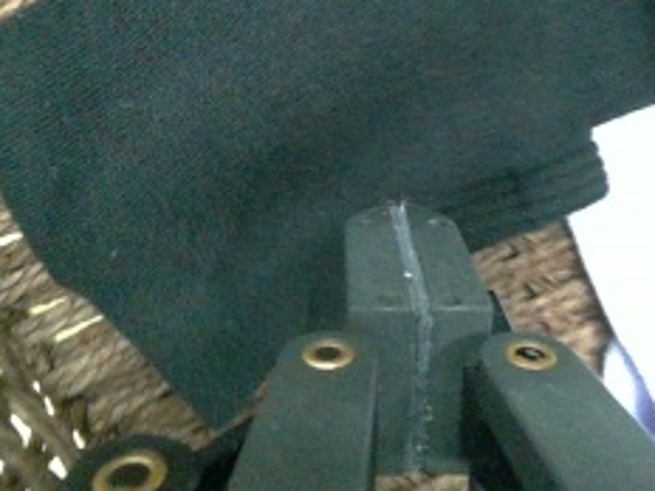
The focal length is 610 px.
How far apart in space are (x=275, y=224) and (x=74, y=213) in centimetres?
3.9

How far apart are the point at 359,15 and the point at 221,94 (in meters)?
0.028

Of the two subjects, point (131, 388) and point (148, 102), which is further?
point (131, 388)

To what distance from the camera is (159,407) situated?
146mm

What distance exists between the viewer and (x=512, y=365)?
71 mm

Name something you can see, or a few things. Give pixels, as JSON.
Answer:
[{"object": "black sock", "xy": [359, 60]}]

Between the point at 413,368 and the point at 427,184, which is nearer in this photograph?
the point at 413,368

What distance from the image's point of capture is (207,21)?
0.343 feet

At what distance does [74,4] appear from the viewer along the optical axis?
104mm

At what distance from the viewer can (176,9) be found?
104mm

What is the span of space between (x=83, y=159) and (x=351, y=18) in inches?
2.17

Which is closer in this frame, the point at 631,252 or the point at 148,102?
the point at 148,102

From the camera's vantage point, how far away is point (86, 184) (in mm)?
114

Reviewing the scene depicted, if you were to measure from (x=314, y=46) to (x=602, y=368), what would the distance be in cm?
9.9

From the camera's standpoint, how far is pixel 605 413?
6.2 cm

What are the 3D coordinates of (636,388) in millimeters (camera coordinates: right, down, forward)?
(71, 33, 141)

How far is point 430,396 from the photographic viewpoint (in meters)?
0.083

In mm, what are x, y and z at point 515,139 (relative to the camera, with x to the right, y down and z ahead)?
(36, -20, 116)
